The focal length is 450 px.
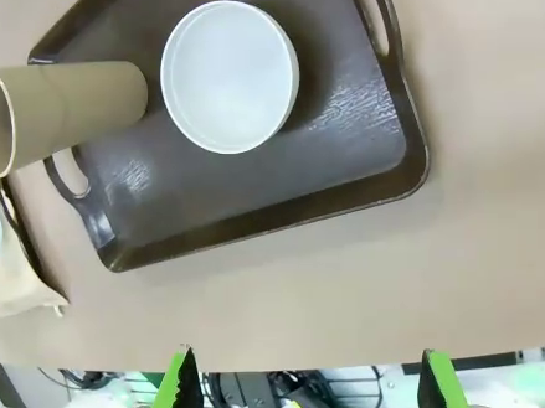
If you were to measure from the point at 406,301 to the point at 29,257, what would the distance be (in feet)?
1.740

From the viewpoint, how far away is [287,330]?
1.455ft

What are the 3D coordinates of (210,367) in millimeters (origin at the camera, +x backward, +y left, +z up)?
(-519, 77, -198)

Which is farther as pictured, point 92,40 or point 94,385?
point 94,385

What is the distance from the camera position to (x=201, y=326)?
501mm

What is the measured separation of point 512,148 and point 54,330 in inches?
28.29

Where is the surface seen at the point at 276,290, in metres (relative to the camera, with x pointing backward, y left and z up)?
(-0.434, -0.003, -0.085)

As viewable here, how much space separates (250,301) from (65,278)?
0.322 m

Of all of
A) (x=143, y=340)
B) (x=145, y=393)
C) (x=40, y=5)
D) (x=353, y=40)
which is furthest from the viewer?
(x=145, y=393)

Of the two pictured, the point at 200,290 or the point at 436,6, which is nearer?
the point at 436,6

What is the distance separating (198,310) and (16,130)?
28.9 cm

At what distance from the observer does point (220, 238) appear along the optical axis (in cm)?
41.6

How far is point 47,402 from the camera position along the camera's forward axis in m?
2.923

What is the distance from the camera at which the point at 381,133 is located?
33.7cm

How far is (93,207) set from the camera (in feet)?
1.662

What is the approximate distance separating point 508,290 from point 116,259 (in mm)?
418

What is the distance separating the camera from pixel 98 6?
413 millimetres

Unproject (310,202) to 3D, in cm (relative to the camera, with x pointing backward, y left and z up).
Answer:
(-37.2, -3.2, 0.1)

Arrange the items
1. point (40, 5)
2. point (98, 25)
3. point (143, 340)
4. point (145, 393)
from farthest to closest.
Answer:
point (145, 393)
point (143, 340)
point (40, 5)
point (98, 25)

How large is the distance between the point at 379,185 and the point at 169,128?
211 mm

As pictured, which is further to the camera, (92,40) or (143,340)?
(143,340)

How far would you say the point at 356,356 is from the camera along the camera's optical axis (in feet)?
1.360

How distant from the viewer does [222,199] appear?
1.391ft
